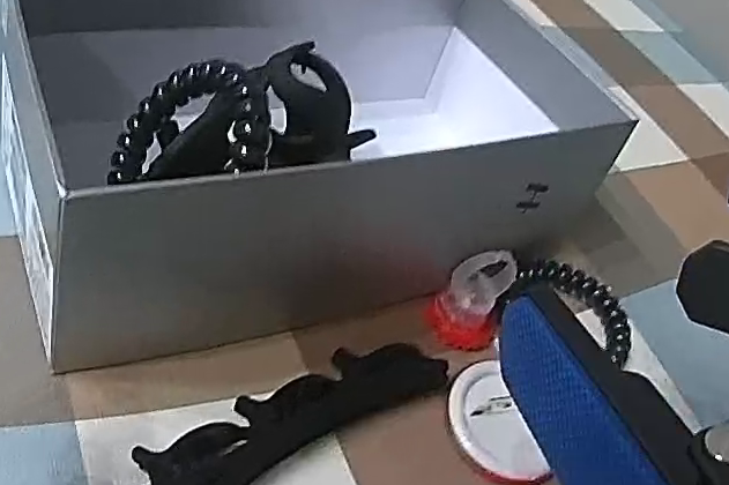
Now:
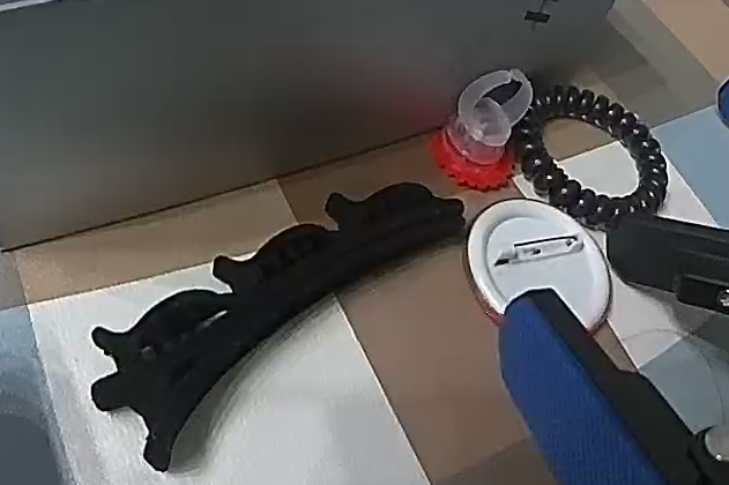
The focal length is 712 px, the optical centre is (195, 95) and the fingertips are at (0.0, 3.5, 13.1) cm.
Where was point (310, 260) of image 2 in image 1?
[317, 403]
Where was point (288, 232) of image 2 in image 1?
[299, 379]
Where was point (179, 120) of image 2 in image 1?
[216, 281]
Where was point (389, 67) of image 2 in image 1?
[397, 250]
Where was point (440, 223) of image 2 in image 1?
[427, 379]
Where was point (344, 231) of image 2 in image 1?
[347, 381]
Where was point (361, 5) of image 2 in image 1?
[378, 200]
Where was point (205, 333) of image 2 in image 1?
[226, 458]
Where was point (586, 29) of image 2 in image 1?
[571, 210]
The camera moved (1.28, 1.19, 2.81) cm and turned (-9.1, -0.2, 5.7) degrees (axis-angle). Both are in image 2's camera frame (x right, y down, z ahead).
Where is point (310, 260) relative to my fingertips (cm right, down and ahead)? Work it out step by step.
In image 1: (317, 403)
Lens distortion: too large to triangulate
Depth ≈ 14.4 cm
Right of the camera = (x - centre x) * depth / focal length = (310 - 195) * 14.4 / 712 = 2.3 cm
Down from the camera = (y - centre y) * depth / focal length = (260 - 95) * 14.4 / 712 = 3.3 cm
Offset = (right, down, depth) - fingertips = (2.3, 3.3, 14.4) - (0.0, 3.5, 13.1) = (2.3, -0.2, 1.3) cm
Would closing now pinch that exact spot? maybe
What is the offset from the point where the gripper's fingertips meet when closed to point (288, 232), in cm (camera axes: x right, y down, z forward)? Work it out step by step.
In image 1: (299, 379)
Lens distortion: too large to triangulate
Depth ≈ 14.7 cm
Right of the camera = (x - centre x) * depth / focal length = (288 - 195) * 14.7 / 712 = 1.9 cm
Down from the camera = (y - centre y) * depth / focal length = (232 - 95) * 14.7 / 712 = 2.8 cm
Offset = (right, down, depth) - fingertips = (1.9, 2.8, 14.7) - (0.0, 3.5, 13.1) = (1.9, -0.7, 1.6) cm
Would closing now pinch that exact spot? no
